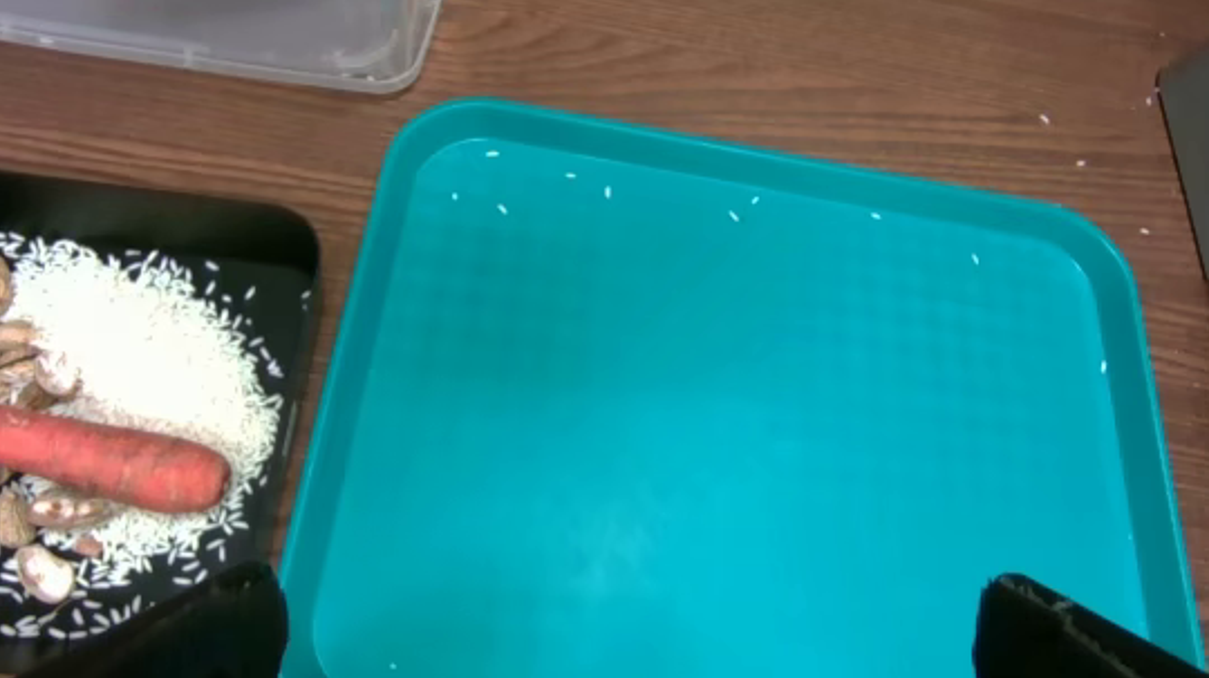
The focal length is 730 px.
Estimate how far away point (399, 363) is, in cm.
33.3
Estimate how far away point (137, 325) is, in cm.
31.7
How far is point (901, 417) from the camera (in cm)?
36.7
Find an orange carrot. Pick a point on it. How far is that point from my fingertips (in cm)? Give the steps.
Where the fingertips would meet: at (626, 601), depth: about 9.5 cm
Orange carrot: at (155, 473), depth: about 27.9 cm
Forward = object depth - fingertip depth = 27.9 - 9.5 = 18.4 cm
Right of the fingertips: about -18.4 cm
Down from the fingertips: about 1.6 cm
Total distance = sqrt(forward^2 + right^2 + down^2) = sqrt(18.4^2 + (-18.4)^2 + 1.6^2) = 26.1 cm
